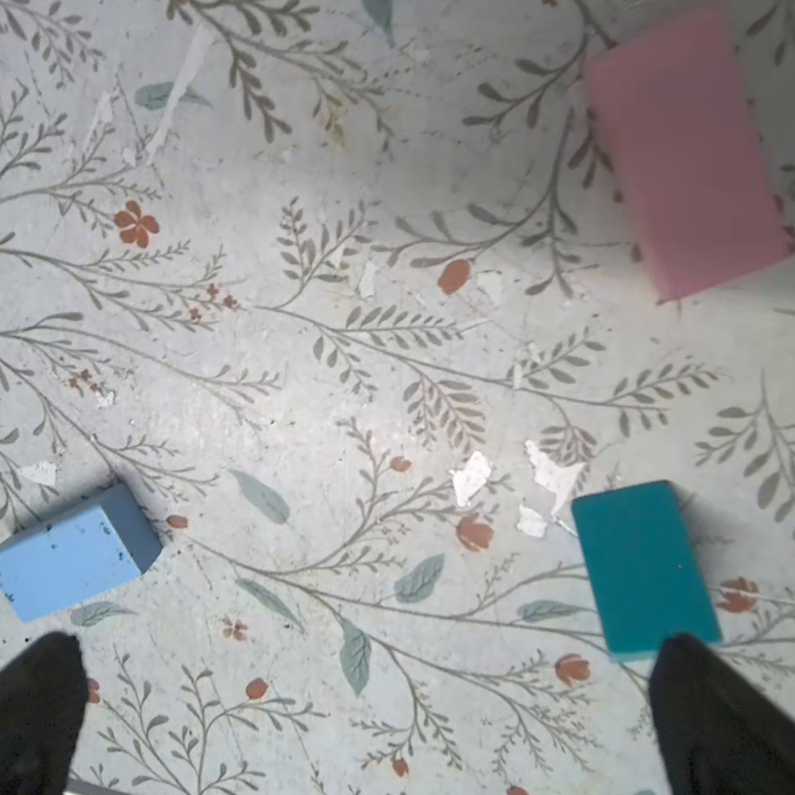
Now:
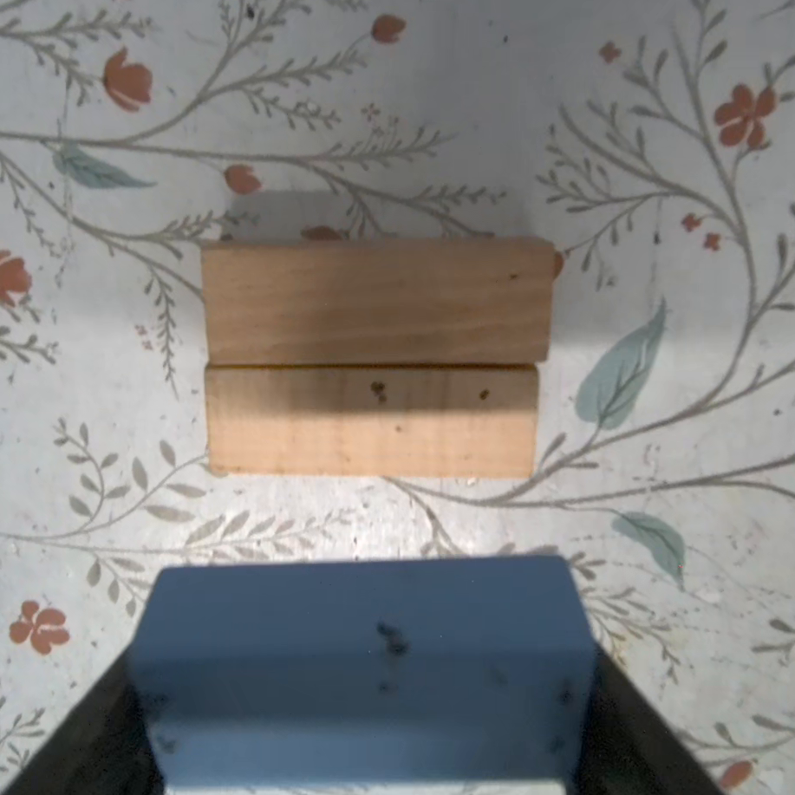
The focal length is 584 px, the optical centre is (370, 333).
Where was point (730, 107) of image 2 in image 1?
out of view
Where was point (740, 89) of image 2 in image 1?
out of view
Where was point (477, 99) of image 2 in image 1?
out of view
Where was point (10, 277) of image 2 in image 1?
out of view
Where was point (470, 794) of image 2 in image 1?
[211, 282]
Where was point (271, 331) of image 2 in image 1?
out of view
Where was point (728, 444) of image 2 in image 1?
out of view
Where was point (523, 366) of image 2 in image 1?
out of view
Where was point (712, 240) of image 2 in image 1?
out of view
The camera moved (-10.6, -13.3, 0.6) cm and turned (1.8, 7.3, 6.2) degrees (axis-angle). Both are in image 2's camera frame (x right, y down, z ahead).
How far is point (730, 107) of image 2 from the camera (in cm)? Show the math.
Match in image 1: out of view, so can't triangulate
Estimated depth ≈ 12.7 cm
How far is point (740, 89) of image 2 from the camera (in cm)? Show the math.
Match in image 1: out of view, so can't triangulate
Estimated depth ≈ 12.6 cm
